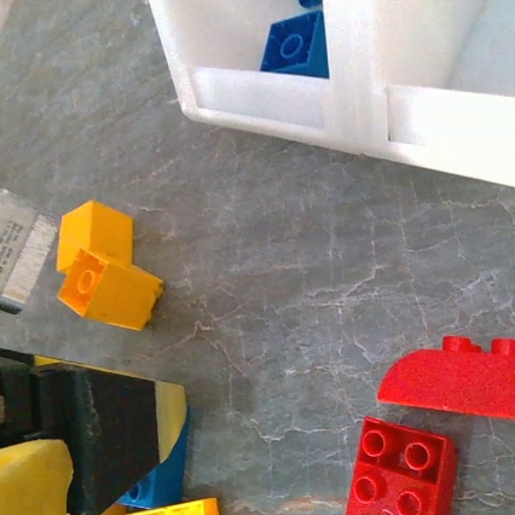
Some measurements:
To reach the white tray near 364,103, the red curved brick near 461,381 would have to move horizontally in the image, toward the left.
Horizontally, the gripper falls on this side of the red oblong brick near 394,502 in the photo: left
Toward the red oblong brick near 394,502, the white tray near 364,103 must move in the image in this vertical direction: down.
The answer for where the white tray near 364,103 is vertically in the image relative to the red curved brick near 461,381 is up.
